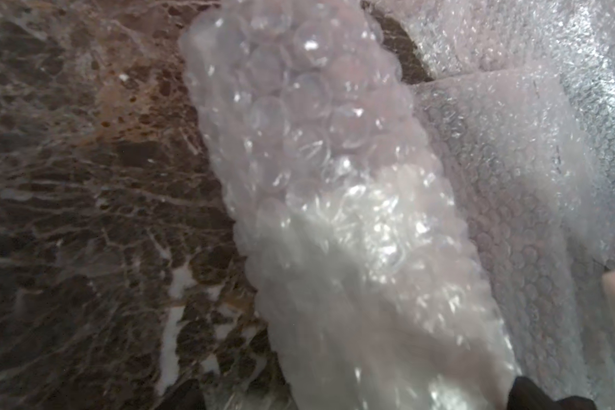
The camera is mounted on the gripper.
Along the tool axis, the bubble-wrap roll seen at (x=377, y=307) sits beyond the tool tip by 0.012 m.
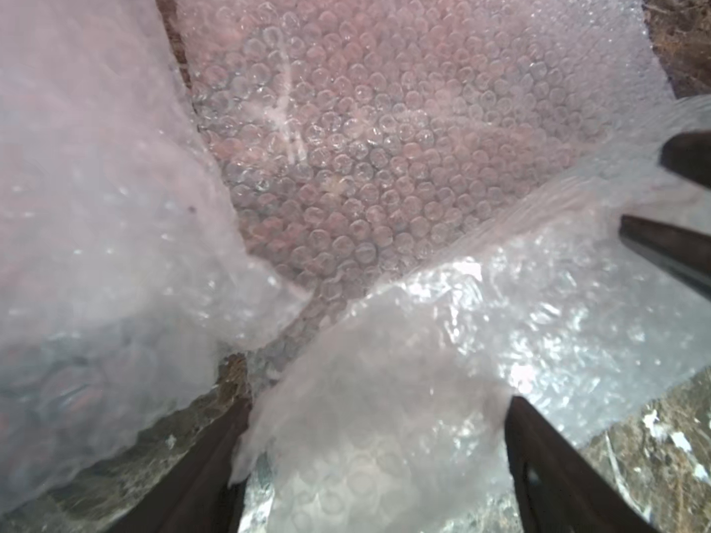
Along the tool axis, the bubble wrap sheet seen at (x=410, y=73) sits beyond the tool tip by 0.138 m.
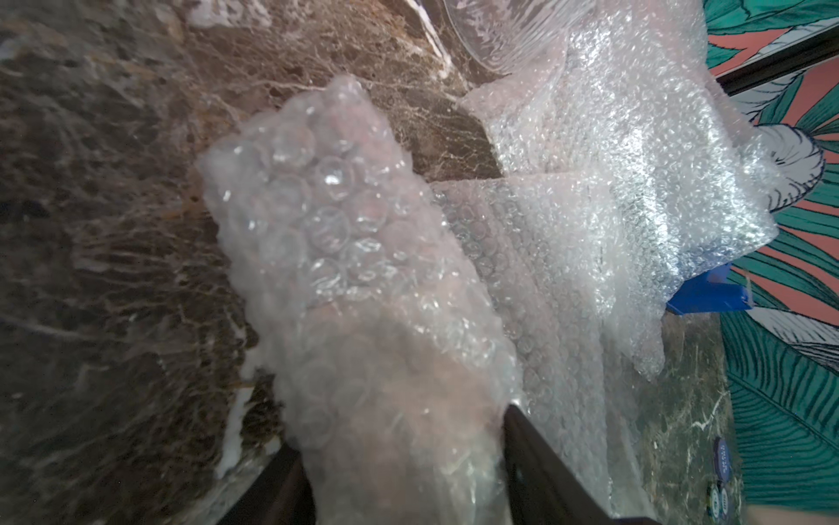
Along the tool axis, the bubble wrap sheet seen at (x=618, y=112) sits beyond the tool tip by 0.229 m.
